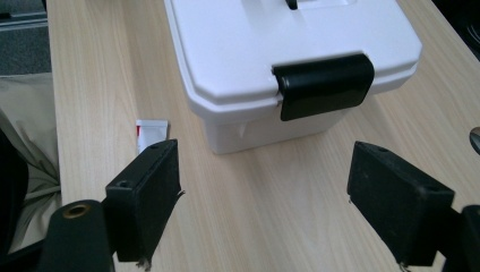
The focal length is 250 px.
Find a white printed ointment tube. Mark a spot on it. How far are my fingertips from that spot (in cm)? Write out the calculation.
Where the fingertips would meet: at (259, 154), depth ≈ 11.2 cm
White printed ointment tube: at (152, 128), depth ≈ 27.6 cm
Forward = object depth − fingertip depth = 27.6 − 11.2 = 16.4 cm
Right of the fingertips ≈ -10.7 cm
Down from the fingertips ≈ -1.7 cm
Total distance = √(forward² + right² + down²) = √(16.4² + (-10.7)² + (-1.7)²) = 19.7 cm
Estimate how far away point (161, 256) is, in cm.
24.0
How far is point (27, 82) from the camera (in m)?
0.365
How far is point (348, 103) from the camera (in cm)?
17.6
